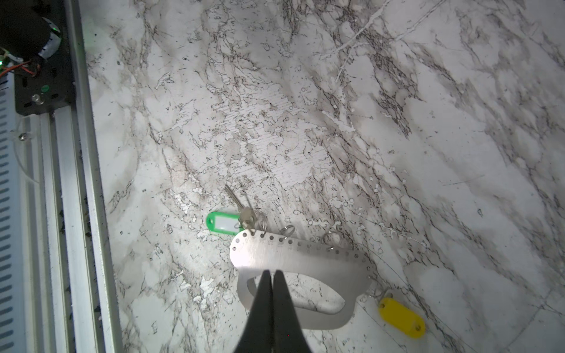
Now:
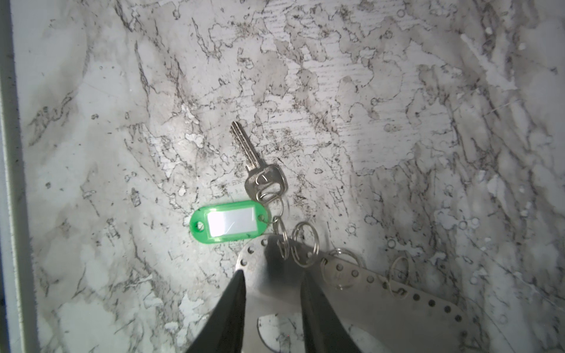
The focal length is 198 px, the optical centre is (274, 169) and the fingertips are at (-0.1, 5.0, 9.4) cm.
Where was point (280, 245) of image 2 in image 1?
[253, 235]
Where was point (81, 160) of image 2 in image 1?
[138, 215]
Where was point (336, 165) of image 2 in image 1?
[273, 187]
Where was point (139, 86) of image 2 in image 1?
[166, 170]
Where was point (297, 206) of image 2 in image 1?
[256, 213]
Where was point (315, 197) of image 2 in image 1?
[265, 206]
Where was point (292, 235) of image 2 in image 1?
[257, 229]
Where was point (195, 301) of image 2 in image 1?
[208, 280]
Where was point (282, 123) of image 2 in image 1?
[241, 172]
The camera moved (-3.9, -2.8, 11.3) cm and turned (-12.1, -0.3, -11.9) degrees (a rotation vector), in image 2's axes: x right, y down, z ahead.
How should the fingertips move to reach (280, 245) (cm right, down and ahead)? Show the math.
Match in image 1: (253, 235)
Lens distortion: small
With the camera's turn undone = (253, 235) rotated by (12.1, 0.3, 11.9) degrees = (247, 186)
Disparity in y = 186 - 245 = -59 px
Pixels from centre = 186 - 169 = 17 px
Depth = (focal length * move down - pixels from centre * move ahead) / disparity = (198 * (-2.8) - 17 * 11.3) / (-59) = (-554.4 - 192.1) / (-59) = -746.5 / (-59) = 12.7 cm
Right of the camera ≈ 0.4 cm
Down from the camera ≈ 4.5 cm
Offset = (right, down, depth) - fingertips = (0.4, 4.5, 12.7) - (-0.1, 5.0, 9.4) = (0.5, -0.5, 3.3) cm
Is that point where the fingertips would close? no
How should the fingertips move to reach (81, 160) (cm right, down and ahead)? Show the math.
Match in image 1: (138, 215)
Lens distortion: small
With the camera's turn undone = (138, 215) rotated by (12.1, 0.3, 11.9) degrees = (139, 144)
Disparity in x = 139 - 81 = 58 px
Pixels from centre = 139 - 274 = -135 px
Depth = (focal length * move right - pixels from centre * move ahead) / disparity = (198 * (-3.9) - (-135) * 11.3) / 58 = (-772.2 - (-1525.5)) / 58 = 753.3 / 58 = 13.0 cm
Right of the camera = (x - centre x) * depth / focal length = (81 - 274) * 13.0 / 198 = -12.7 cm
Down from the camera = (y - centre y) * depth / focal length = (160 - 169) * 13.0 / 198 = -0.6 cm
Offset = (right, down, depth) - fingertips = (-12.7, -0.6, 13.0) - (-0.1, 5.0, 9.4) = (-12.6, -5.6, 3.6) cm
Is that point where the fingertips would close? no
